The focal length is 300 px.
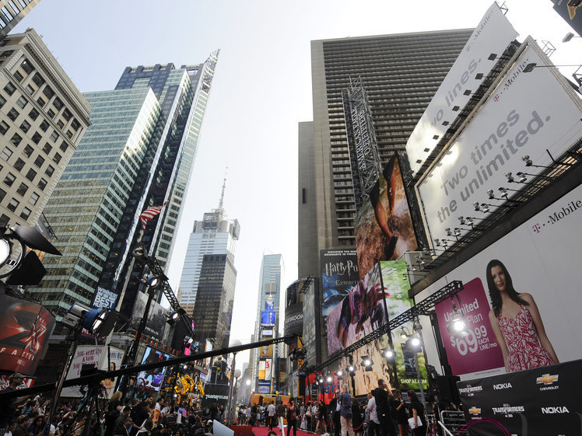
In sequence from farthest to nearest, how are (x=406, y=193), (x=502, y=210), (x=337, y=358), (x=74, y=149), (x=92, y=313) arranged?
(x=74, y=149), (x=337, y=358), (x=406, y=193), (x=502, y=210), (x=92, y=313)

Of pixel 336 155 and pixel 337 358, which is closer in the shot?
pixel 337 358

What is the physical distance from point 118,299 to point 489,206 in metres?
79.4

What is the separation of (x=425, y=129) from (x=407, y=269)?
36.4 feet

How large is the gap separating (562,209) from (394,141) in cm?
4689

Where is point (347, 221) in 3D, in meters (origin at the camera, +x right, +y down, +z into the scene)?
(10.75, 0.79, 57.30)

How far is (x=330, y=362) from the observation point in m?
29.9

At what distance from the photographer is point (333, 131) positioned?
65.6 metres

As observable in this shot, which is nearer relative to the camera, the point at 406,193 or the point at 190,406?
the point at 406,193

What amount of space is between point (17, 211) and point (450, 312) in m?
58.0

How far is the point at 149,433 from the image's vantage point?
321 inches

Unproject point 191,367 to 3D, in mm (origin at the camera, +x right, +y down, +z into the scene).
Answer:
(-13770, 20726, 40636)

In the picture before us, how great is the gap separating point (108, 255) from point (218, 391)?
140ft

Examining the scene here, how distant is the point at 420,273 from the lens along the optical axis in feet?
72.6

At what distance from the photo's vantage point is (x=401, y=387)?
1877 centimetres

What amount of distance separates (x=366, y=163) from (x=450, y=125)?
1710cm

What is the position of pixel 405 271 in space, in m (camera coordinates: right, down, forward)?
(8.76, 4.11, 22.89)

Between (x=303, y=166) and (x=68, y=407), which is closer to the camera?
(x=68, y=407)

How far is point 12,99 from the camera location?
47364 millimetres

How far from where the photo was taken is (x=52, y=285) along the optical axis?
60955 millimetres

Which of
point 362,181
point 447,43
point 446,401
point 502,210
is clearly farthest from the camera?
point 447,43

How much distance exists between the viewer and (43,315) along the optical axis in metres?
24.4

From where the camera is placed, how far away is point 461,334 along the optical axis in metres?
14.8
